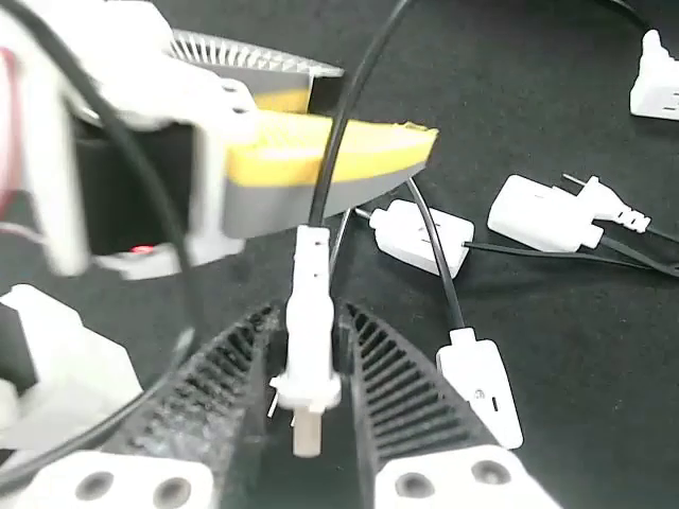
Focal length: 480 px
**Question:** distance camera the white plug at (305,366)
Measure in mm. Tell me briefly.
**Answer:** That's 116 millimeters.

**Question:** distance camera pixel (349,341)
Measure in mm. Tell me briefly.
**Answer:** That's 117 millimeters.

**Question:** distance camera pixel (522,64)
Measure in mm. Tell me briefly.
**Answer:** That's 340 millimeters.

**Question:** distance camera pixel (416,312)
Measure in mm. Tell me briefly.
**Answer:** That's 266 millimeters.

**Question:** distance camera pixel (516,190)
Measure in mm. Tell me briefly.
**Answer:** That's 271 millimeters.

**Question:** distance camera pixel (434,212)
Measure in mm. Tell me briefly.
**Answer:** That's 271 millimeters.

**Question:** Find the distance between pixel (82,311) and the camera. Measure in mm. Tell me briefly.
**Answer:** I'd estimate 291 millimeters.

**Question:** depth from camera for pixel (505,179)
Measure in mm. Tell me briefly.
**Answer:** Roughly 298 millimeters from the viewpoint.

